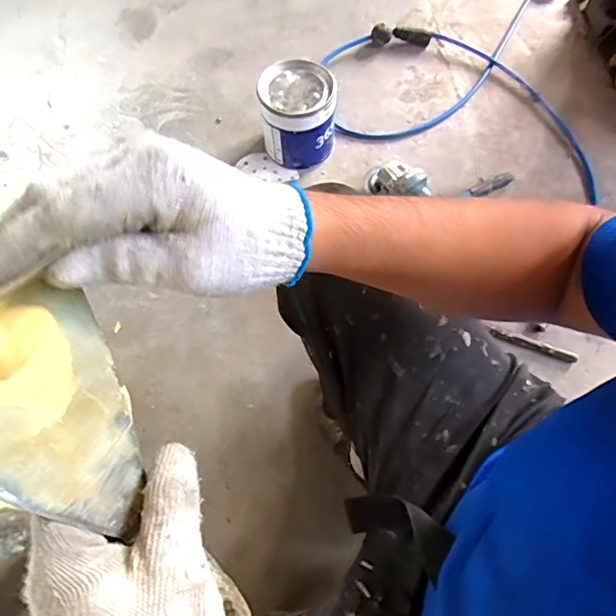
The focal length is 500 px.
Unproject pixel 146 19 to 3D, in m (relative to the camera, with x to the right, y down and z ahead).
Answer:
(-0.418, -0.748, 1.305)

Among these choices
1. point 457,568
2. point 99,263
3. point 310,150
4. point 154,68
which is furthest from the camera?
point 154,68

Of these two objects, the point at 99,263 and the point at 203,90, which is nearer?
the point at 99,263

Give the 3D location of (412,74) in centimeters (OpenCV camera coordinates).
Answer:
(24.8, -55.4, 119.4)

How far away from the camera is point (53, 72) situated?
1.26 m

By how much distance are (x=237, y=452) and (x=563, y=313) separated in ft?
2.02

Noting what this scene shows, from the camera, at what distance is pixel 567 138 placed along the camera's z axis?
3.581 ft

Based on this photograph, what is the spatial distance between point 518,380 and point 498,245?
23.1 centimetres

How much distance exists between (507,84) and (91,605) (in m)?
1.29

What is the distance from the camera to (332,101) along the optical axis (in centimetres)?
99.2

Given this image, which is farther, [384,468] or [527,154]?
[527,154]

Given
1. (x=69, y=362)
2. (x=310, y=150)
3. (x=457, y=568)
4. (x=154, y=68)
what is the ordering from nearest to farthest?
(x=69, y=362) < (x=457, y=568) < (x=310, y=150) < (x=154, y=68)

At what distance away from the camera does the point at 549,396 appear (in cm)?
50.2

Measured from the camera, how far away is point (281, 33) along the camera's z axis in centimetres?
129.9

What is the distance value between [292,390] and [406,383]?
429mm

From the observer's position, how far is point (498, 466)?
1.268 feet

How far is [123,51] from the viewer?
49.97 inches

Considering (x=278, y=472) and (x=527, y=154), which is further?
(x=527, y=154)

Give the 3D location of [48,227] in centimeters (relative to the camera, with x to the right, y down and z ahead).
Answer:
(-10.1, -3.1, 19.6)

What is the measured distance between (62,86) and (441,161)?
36.28 inches

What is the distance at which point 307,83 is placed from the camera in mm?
1000

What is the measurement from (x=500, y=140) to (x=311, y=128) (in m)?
0.42

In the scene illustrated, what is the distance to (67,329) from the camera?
0.25 meters
